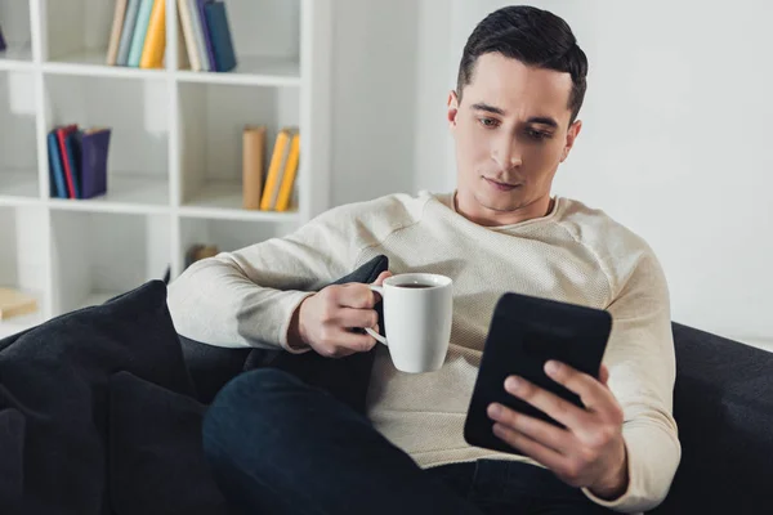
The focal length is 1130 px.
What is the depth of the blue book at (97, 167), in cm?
311.1
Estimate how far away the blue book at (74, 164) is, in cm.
308.6
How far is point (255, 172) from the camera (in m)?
3.107
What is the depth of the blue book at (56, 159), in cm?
308.5
